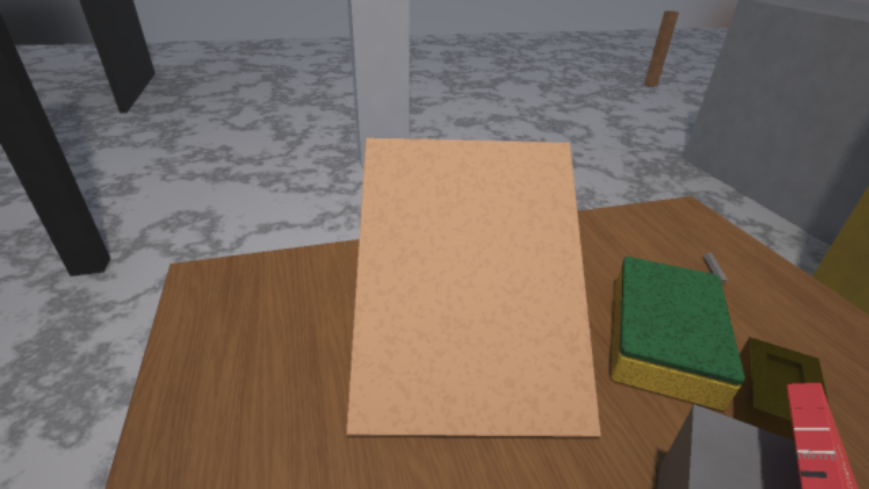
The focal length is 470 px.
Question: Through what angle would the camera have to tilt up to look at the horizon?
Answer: 35 degrees.

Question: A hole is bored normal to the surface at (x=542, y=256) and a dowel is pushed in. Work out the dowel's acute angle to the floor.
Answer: 55 degrees.

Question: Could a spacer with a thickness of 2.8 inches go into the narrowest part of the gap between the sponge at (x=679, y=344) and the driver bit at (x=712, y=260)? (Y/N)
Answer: N.

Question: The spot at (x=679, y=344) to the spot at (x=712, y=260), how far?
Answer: 6.4 inches.

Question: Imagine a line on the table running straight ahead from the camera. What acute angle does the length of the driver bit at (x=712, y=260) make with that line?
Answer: 7 degrees.

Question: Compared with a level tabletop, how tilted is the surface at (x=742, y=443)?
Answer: 0 degrees.

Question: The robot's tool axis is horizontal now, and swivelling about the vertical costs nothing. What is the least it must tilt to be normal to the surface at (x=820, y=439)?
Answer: 55 degrees.

